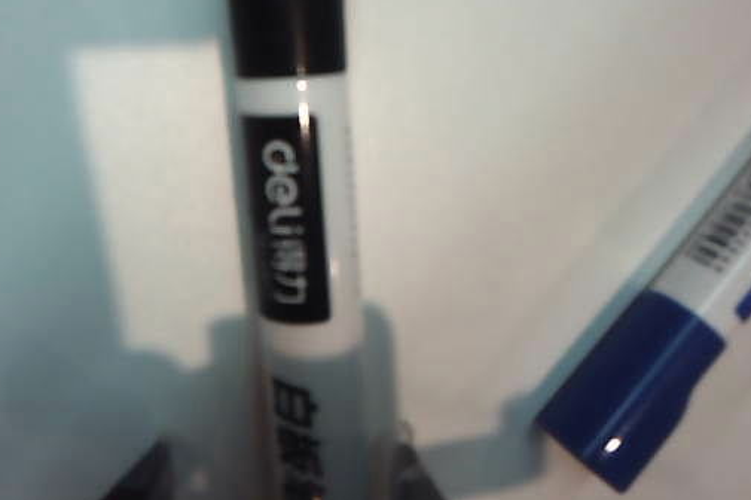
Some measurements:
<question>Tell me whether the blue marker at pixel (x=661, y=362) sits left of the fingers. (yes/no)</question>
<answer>No.</answer>
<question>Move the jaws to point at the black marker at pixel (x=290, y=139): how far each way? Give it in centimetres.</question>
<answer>Move the gripper 0.2 centimeters to the right and 4.4 centimeters up.</answer>
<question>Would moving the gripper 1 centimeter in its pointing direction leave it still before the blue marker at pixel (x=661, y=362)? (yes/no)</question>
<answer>Yes.</answer>
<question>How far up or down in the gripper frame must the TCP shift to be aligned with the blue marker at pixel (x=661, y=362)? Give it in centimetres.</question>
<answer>Estimate: 0.1 centimeters up.</answer>
